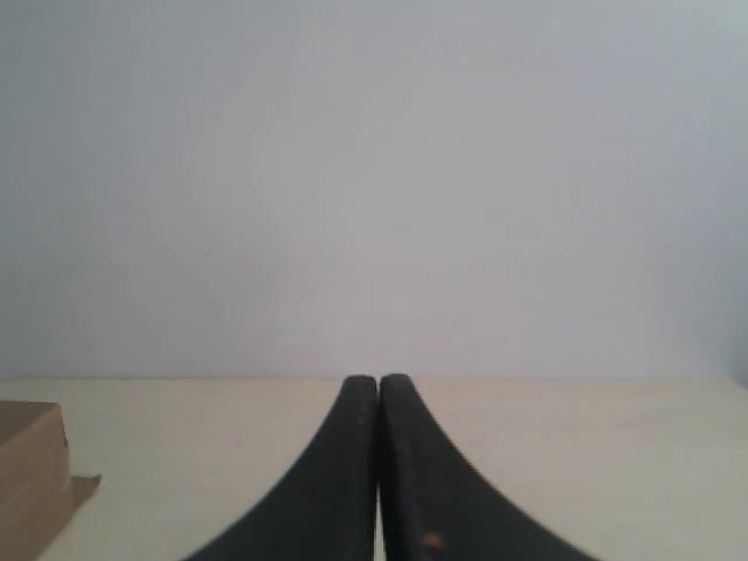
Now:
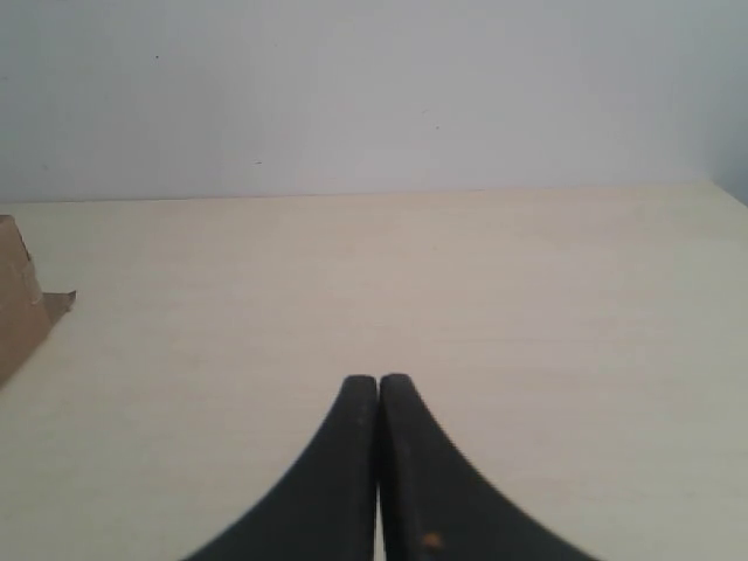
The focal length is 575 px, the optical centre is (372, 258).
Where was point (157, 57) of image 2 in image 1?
[202, 251]
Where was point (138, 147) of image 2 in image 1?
[174, 329]
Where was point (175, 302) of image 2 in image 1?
[196, 489]
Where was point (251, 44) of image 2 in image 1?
[287, 242]
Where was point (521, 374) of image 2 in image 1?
out of view
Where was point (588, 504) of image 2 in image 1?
out of view
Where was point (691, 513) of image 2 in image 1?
out of view
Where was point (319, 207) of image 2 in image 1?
hidden
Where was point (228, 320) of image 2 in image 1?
hidden
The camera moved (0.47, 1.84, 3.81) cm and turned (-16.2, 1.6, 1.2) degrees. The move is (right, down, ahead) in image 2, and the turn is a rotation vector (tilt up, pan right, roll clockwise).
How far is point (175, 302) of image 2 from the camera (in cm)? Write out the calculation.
In image 1: (196, 489)
Lens distortion: small
Without the rotation = (196, 489) rotated by (16.2, -1.6, -1.2) degrees = (194, 320)
Disparity in x = 194 - 175 = 19 px
Pixels from centre = 194 - 372 = -178 px
Depth = (focal length * move right - pixels from centre * move ahead) / disparity = (575 * 0.47 - (-178) * 3.81) / 19 = (270.25 - (-678.18)) / 19 = 948.43 / 19 = 49.9 cm
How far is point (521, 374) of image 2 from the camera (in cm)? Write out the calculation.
In image 1: out of view, so can't triangulate
Estimated depth: about 41.4 cm
